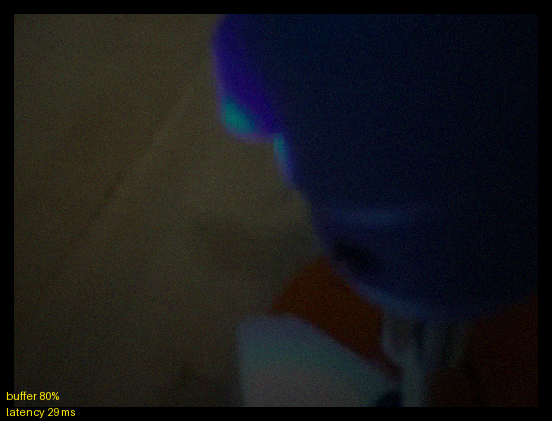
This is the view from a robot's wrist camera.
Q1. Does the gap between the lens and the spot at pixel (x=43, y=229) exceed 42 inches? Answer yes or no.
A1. No.

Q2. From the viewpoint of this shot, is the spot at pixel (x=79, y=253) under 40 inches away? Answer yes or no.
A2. Yes.

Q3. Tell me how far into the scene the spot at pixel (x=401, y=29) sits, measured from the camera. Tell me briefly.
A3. Roughly 3.1 inches from the viewpoint.

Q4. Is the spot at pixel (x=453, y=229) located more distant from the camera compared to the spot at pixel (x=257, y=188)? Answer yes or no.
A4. No.

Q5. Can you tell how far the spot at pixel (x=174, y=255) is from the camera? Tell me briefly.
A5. Approximately 16.9 inches.

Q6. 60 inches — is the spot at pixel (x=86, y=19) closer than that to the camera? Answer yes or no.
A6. Yes.

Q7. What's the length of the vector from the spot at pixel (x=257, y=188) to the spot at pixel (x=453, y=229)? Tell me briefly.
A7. They're about 15.4 inches apart.

